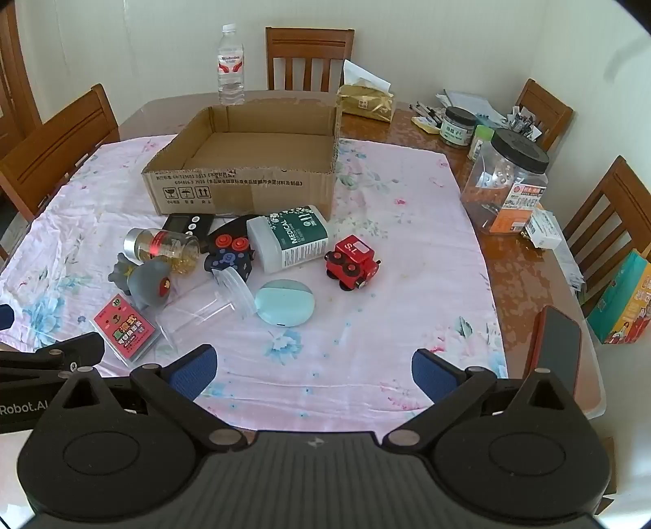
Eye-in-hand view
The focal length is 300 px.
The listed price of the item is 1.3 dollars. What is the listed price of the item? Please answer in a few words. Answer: 1.3 dollars
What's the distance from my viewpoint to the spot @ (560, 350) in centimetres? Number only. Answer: 27.4
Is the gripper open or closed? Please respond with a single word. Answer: Open
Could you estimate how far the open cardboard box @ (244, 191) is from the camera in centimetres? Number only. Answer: 35.2
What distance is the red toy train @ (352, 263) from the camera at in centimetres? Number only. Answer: 31.8
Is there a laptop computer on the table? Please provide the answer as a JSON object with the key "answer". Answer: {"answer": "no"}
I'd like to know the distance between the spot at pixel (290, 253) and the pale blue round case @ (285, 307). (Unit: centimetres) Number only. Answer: 6.0
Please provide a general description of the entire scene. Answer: A wooden dining table with several wooden chairs around it is partly covered by a pale floral cloth. An open cardboard box stands on the cloth, with small items such as a red toy vehicle, a grey toy, a game controller and clear containers in front of it. Black gripper parts occupy the lower edge of the view, and a water bottle, a tissue pack and jars stand toward the back and right of the table.
